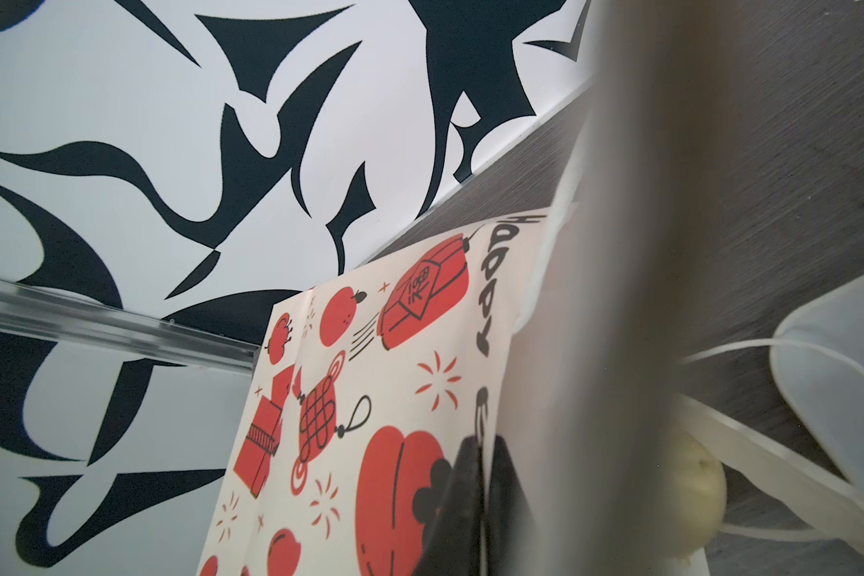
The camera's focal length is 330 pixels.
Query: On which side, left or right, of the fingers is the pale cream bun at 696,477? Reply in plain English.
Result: To center on the pale cream bun at 696,477, the arm must translate right.
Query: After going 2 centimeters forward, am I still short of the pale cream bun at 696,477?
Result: Yes.
